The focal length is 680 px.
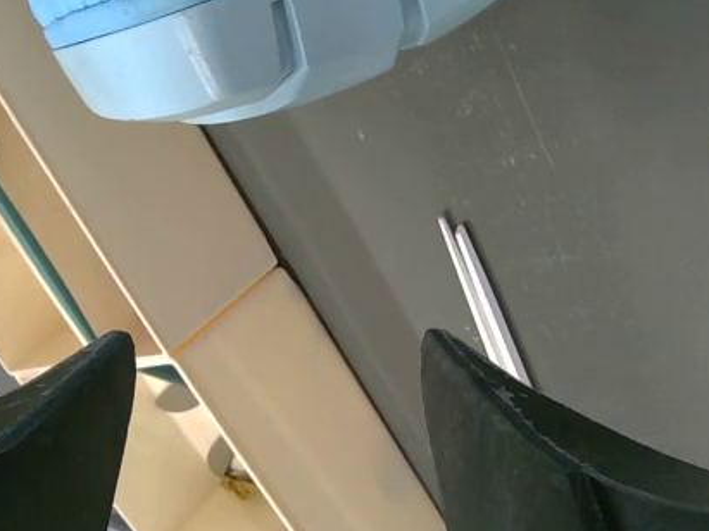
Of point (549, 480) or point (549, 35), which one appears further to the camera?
point (549, 35)

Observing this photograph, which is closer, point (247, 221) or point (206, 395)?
point (206, 395)

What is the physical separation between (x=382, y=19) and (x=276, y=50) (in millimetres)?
22

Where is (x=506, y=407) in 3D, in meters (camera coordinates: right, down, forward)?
(0.022, 0.021, 0.101)

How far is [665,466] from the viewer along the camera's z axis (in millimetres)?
81

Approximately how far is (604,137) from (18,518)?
16.9 cm

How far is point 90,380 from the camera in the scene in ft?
0.365

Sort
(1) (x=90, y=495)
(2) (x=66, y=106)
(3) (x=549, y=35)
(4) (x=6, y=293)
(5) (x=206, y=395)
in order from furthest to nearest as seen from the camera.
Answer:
(4) (x=6, y=293) → (5) (x=206, y=395) → (2) (x=66, y=106) → (3) (x=549, y=35) → (1) (x=90, y=495)

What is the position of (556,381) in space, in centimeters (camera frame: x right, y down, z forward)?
(7.2, 4.2, 25.2)

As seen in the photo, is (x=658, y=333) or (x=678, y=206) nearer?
(x=678, y=206)

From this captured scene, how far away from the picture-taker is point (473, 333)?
10.34 inches

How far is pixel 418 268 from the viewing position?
26.1cm

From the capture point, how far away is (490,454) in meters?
0.101

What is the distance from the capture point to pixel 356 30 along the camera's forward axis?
13.5 centimetres

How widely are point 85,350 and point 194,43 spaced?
6.2 centimetres

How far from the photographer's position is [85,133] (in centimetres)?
24.7

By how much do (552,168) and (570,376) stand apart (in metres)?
0.082

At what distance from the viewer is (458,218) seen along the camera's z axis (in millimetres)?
237

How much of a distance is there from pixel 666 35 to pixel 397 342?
16.3cm

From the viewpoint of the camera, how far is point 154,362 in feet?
0.886

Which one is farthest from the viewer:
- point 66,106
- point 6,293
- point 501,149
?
point 6,293

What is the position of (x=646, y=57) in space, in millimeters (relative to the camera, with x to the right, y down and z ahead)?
(72, -52, 174)

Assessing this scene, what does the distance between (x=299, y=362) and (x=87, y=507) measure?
0.191 m
